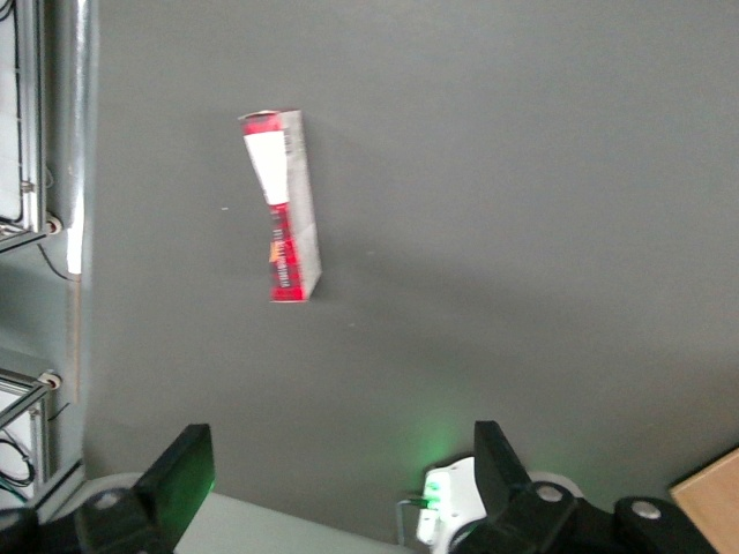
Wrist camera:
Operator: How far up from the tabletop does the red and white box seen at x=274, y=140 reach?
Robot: 10.8 centimeters
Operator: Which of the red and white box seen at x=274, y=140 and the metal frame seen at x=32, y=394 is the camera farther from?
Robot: the metal frame
